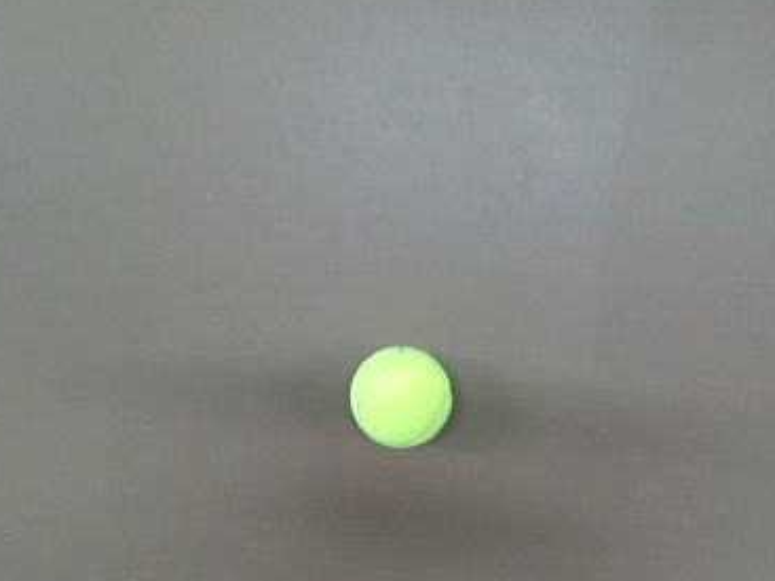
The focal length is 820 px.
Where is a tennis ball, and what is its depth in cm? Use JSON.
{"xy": [398, 387], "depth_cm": 51.5}
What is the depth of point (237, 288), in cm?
55.7
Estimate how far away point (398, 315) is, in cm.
55.6
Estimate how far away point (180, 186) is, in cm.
54.8
